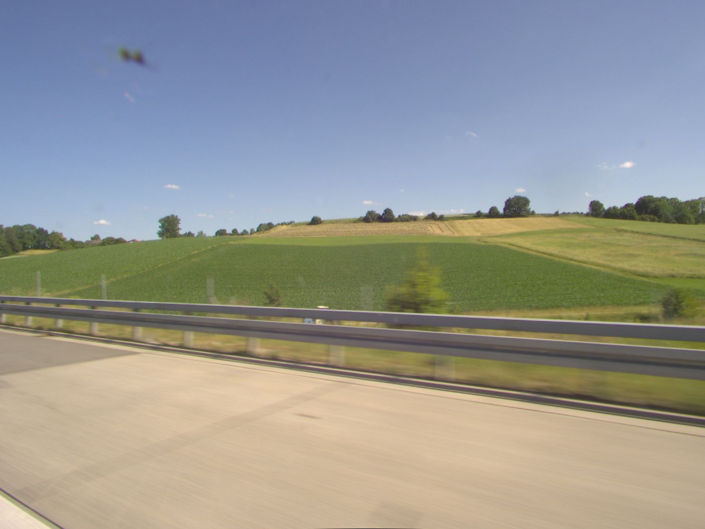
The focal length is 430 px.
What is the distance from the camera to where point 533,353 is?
211 inches

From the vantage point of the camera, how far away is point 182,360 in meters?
8.07

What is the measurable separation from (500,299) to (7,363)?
76.3 metres

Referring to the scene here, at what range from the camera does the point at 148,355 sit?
8.58m

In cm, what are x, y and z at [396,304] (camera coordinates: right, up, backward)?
(135, -117, -1313)

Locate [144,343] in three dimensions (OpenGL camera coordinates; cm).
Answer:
(-480, -175, -1015)

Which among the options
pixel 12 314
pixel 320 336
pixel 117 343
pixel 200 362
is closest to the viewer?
pixel 320 336

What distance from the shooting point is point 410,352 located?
622cm

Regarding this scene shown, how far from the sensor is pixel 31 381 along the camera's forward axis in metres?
6.50

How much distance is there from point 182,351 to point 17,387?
10.5ft

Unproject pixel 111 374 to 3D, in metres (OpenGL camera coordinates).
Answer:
(-3.77, -1.67, -6.89)

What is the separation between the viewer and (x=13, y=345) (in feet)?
32.8

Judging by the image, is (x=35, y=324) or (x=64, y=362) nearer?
(x=64, y=362)

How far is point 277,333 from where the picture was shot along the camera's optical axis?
7744 millimetres

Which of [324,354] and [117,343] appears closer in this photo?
[324,354]

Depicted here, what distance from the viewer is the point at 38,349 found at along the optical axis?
9.49 meters

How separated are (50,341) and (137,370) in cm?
481

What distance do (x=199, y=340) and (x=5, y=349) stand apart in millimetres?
3814

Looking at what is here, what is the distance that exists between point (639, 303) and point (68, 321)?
74407 mm

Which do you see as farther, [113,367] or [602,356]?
[113,367]

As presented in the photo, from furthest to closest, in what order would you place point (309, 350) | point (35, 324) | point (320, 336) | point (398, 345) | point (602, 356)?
point (35, 324)
point (309, 350)
point (320, 336)
point (398, 345)
point (602, 356)

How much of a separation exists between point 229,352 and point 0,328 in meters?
9.69

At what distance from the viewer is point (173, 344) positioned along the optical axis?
9.99 meters
